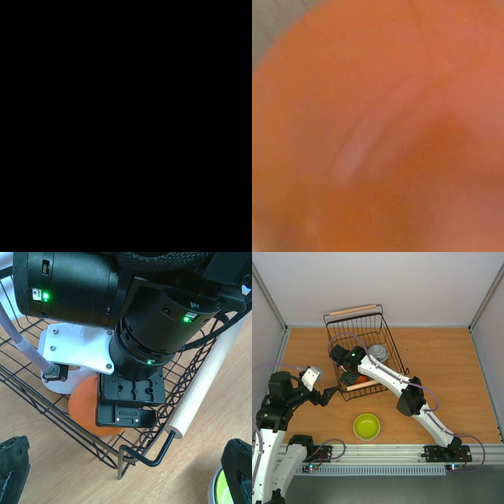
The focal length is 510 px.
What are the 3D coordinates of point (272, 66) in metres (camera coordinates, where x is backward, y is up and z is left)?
(-0.126, 0.014, 0.025)

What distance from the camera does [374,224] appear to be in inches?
4.32

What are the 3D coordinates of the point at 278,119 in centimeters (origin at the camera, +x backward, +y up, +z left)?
(-12.1, 0.2, 2.2)

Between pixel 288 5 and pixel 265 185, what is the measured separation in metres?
0.08

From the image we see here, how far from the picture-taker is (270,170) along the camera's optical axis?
4.79 inches

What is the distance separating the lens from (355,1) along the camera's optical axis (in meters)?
0.12

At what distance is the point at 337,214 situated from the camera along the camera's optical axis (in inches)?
4.43

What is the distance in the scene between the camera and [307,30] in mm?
122

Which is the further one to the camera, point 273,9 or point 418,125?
point 273,9

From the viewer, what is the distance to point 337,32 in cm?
11.8

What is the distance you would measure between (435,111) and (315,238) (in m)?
0.04

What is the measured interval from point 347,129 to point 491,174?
33 mm

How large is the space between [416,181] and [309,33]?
0.04m

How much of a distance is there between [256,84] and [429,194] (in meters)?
0.05

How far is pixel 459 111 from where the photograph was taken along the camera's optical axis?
109mm

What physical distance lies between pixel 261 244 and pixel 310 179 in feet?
0.08

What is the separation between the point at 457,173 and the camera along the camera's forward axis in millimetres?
108

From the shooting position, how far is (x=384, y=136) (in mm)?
109

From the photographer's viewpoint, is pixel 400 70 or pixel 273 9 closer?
pixel 400 70

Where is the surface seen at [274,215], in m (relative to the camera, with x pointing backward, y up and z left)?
(-0.122, -0.021, 0.024)

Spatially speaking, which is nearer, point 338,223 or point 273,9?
point 338,223
